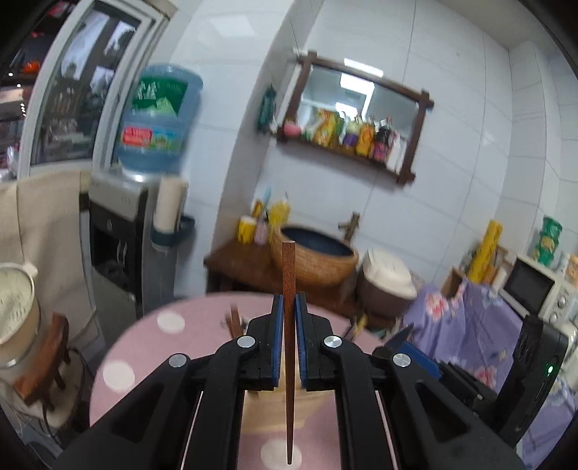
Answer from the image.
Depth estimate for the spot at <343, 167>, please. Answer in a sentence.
Measured from the camera, the spot at <343, 167> is 107.8 cm away.

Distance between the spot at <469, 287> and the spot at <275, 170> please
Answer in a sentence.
The segment joining the spot at <469, 287> and the spot at <275, 170> has a length of 124.3 cm.

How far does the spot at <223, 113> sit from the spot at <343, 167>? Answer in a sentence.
The direct distance between the spot at <343, 167> and the spot at <223, 113> works out to 65.2 cm.

